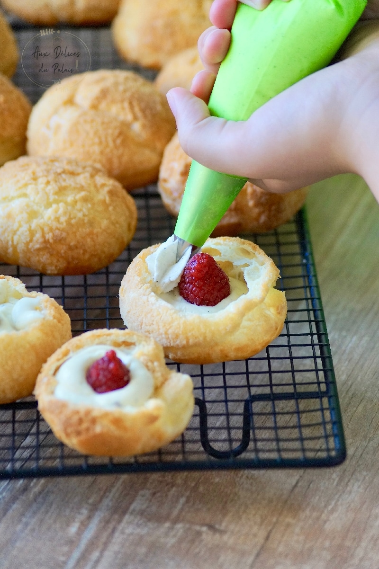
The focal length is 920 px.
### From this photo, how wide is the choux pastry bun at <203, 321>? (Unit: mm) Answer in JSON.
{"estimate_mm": 68}

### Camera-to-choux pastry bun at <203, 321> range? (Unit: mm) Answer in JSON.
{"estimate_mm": 372}

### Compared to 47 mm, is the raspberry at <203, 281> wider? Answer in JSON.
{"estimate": false}

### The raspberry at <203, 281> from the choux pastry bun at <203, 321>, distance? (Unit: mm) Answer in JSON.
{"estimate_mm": 18}

